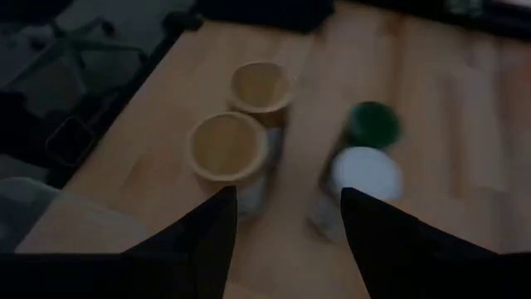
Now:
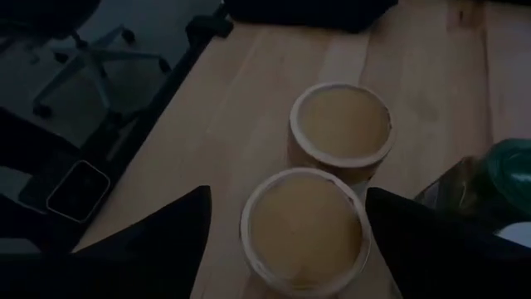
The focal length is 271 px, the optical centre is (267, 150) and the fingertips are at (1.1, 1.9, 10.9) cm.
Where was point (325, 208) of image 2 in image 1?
[239, 134]
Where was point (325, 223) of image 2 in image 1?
[237, 142]
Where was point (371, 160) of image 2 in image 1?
[274, 109]
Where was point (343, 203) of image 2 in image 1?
[250, 131]
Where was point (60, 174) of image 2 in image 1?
[57, 124]
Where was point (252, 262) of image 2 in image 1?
[193, 165]
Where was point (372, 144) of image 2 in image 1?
[276, 98]
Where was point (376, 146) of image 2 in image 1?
[278, 99]
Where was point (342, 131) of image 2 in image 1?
[259, 91]
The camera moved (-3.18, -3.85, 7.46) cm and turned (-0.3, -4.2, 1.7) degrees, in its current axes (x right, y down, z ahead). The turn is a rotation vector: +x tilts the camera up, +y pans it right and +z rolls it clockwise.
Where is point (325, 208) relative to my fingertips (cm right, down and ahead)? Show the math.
In image 1: (239, 134)
Lens distortion: small
Without the rotation = (239, 134) rotated by (0.3, 4.2, -1.7) degrees = (258, 133)
Disparity in y = 133 − 208 = -75 px
Pixels from centre = 133 − 150 = -17 px
Depth = (focal length × move down − pixels from centre × move ahead) ÷ disparity = (271 × (-3.85) − (-17) × 7.46) ÷ (-75) = (-1043.35 − (-126.82)) ÷ (-75) = -916.53 ÷ (-75) = 12.2 cm
Right of the camera = (x − centre x) × depth ÷ focal length = (325 − 267) × 12.2 ÷ 271 = 2.6 cm
Down from the camera = (y − centre y) × depth ÷ focal length = (208 − 150) × 12.2 ÷ 271 = 2.6 cm
Offset = (right, down, depth) − fingertips = (2.6, 2.6, 12.2) − (1.1, 1.9, 10.9) = (1.5, 0.7, 1.3) cm
Would the fingertips close on that exact spot? maybe
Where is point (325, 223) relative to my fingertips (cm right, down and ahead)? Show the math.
In image 1: (237, 142)
Lens distortion: small
Without the rotation = (237, 142) rotated by (0.3, 4.2, -1.7) degrees = (257, 141)
Disparity in y = 141 − 223 = -82 px
Pixels from centre = 141 − 150 = -9 px
Depth = (focal length × move down − pixels from centre × move ahead) ÷ disparity = (271 × (-3.85) − (-9) × 7.46) ÷ (-82) = (-1043.35 − (-67.14)) ÷ (-82) = -976.21 ÷ (-82) = 11.9 cm
Right of the camera = (x − centre x) × depth ÷ focal length = (325 − 267) × 11.9 ÷ 271 = 2.5 cm
Down from the camera = (y − centre y) × depth ÷ focal length = (223 − 150) × 11.9 ÷ 271 = 3.2 cm
Offset = (right, down, depth) − fingertips = (2.5, 3.2, 11.9) − (1.1, 1.9, 10.9) = (1.4, 1.3, 1.0) cm
Would the fingertips close on that exact spot? maybe
